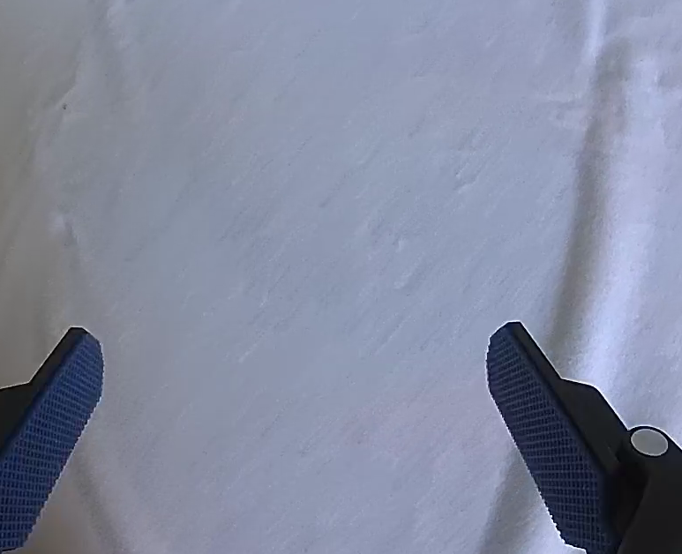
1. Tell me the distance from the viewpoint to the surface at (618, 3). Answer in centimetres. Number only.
23.7
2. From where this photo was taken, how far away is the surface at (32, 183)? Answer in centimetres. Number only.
29.0
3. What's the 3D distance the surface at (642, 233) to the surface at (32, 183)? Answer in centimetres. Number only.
33.1
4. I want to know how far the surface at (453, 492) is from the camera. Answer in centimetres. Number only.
20.1
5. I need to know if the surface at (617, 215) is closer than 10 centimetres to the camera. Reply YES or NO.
NO
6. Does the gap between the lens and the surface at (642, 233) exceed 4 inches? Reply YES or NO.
YES
